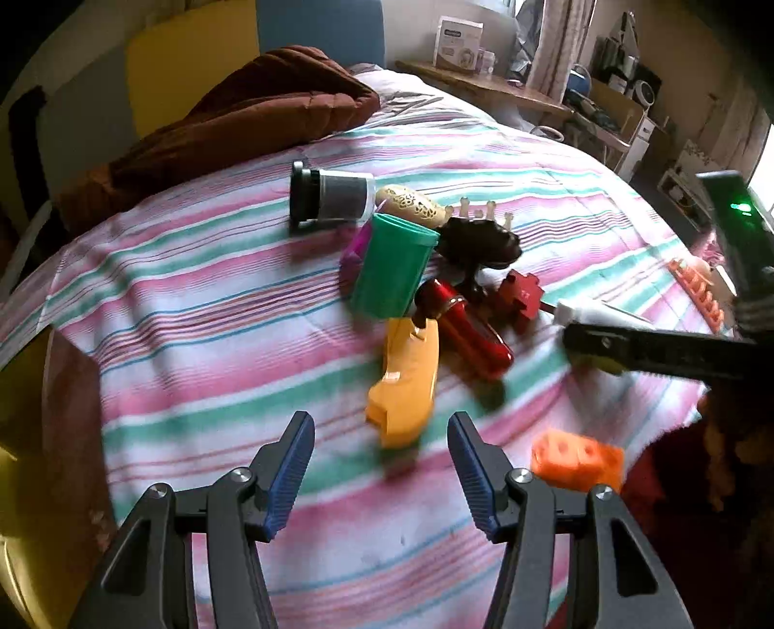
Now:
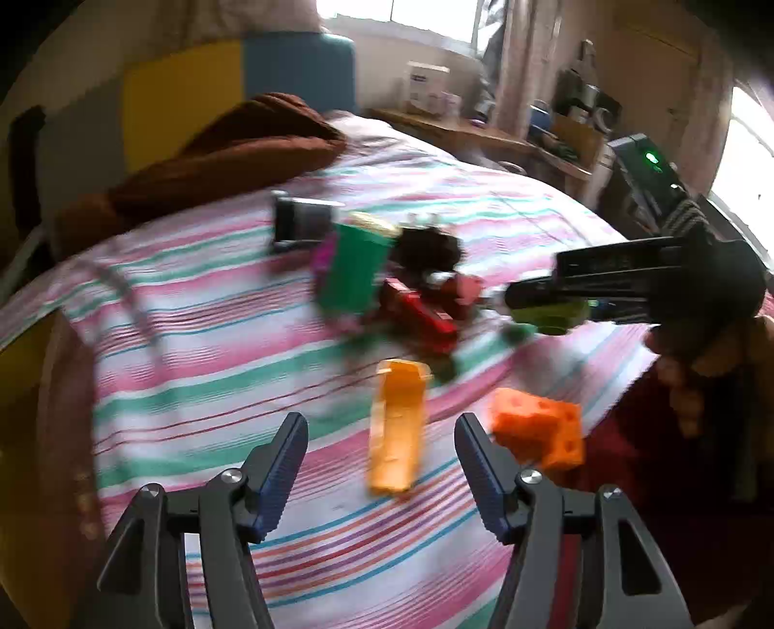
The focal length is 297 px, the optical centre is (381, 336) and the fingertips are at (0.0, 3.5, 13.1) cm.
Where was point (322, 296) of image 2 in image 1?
[352, 298]
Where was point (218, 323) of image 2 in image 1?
[230, 329]
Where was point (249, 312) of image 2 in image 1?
[266, 315]
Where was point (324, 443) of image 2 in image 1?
[353, 486]
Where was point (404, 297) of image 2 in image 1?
[450, 308]
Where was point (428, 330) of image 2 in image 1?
[479, 353]
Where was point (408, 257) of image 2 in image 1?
[456, 251]
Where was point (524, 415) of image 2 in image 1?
[570, 465]
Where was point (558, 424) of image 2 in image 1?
[601, 472]
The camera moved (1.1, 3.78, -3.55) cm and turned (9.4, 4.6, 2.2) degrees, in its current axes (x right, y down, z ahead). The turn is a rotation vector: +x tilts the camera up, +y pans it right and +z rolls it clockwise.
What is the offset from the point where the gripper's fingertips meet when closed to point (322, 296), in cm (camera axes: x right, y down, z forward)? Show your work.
Same point in image 1: (352, 298)
Lens distortion: small
Without the rotation = (352, 298) rotated by (-9.4, -4.6, -2.2) degrees = (327, 348)
Disparity in y = 348 - 296 = 52 px
Pixels from centre = 348 - 336 = 12 px
Depth = (focal length * move down - pixels from centre * move ahead) / disparity = (297 * 3.78 - 12 * (-3.55)) / 52 = (1122.66 - (-42.6)) / 52 = 1165.26 / 52 = 22.4 cm
Right of the camera = (x - centre x) * depth / focal length = (322 - 381) * 22.4 / 297 = -4.4 cm
Down from the camera = (y - centre y) * depth / focal length = (296 - 336) * 22.4 / 297 = -3.0 cm
From the fingertips = (right, down, depth) - fingertips = (-4.4, -3.0, 22.4) - (0.0, 3.5, 13.1) = (-4.4, -6.5, 9.3) cm
Between the fingers? no
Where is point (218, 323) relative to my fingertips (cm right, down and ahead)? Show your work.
Same point in image 1: (230, 329)
Lens distortion: large, but it has little effect on this depth
Without the rotation = (230, 329) rotated by (-9.4, -4.6, -2.2) degrees = (197, 385)
Disparity in y = 385 - 323 = 62 px
Pixels from centre = 385 - 336 = 49 px
Depth = (focal length * move down - pixels from centre * move ahead) / disparity = (297 * 3.78 - 49 * (-3.55)) / 62 = (1122.66 - (-173.95)) / 62 = 1296.61 / 62 = 20.9 cm
Right of the camera: about -12.8 cm
Down from the camera: about -1.0 cm
From the fingertips = (right, down, depth) - fingertips = (-12.8, -1.0, 20.9) - (0.0, 3.5, 13.1) = (-12.8, -4.5, 7.8) cm
Between the fingers? no
